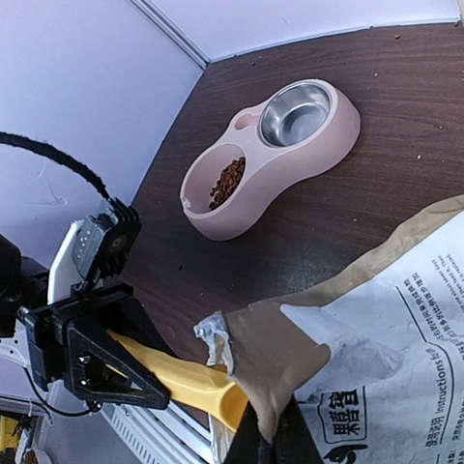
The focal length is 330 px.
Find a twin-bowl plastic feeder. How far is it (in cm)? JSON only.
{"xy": [264, 135], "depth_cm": 46.6}
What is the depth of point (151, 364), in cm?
18.8
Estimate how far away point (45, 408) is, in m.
0.59
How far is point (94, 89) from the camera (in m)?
0.63
